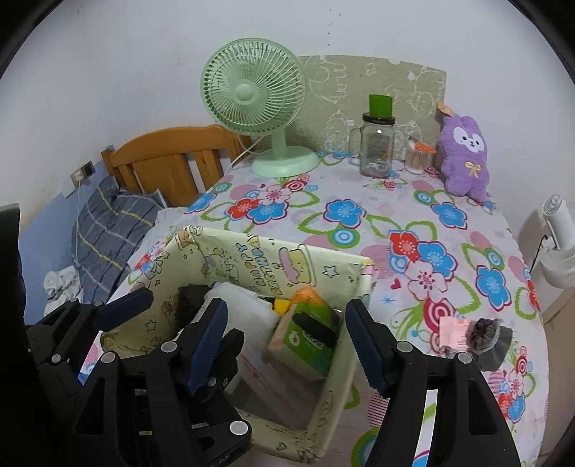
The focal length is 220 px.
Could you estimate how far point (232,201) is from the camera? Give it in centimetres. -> roughly 44.1 centimetres
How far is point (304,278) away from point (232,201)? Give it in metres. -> roughly 0.298 metres
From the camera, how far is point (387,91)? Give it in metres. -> roughly 0.410 metres
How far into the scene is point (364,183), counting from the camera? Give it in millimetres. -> roughly 438 millimetres
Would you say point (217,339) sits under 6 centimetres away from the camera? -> nope
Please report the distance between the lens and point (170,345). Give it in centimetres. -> roughly 7.2 centimetres
